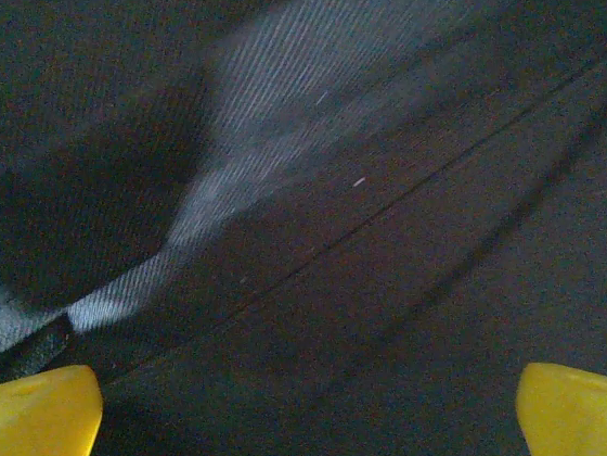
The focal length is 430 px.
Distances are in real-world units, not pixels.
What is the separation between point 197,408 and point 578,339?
0.141m

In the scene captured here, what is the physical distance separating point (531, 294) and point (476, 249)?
1.13 inches

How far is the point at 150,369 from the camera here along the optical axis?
0.418ft

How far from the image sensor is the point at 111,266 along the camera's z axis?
0.112 meters

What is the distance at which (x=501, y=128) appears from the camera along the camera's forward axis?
153 millimetres

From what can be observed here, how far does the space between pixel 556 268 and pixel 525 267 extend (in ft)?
0.043

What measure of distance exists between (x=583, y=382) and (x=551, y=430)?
0.039ft

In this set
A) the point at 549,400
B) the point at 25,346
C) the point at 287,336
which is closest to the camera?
the point at 549,400

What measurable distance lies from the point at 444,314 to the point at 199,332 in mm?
86

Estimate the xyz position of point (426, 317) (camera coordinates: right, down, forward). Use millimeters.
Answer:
(44, 32, 152)

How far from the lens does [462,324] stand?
15.4 centimetres

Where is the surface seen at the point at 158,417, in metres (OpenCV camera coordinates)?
(-0.043, 0.057, 0.127)

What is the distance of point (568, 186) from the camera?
0.159m

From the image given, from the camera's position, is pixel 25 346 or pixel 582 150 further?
pixel 582 150

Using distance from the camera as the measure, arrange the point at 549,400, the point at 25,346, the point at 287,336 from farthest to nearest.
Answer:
the point at 287,336, the point at 25,346, the point at 549,400

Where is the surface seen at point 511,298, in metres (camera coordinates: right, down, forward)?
(0.077, 0.026, 0.157)

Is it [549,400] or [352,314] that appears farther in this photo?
[352,314]

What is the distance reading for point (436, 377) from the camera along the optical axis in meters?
0.153

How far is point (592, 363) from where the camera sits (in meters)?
0.161

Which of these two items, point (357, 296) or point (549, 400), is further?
point (357, 296)

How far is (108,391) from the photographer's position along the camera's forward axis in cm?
12.8

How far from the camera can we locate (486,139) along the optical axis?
15.2cm

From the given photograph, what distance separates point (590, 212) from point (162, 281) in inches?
6.12
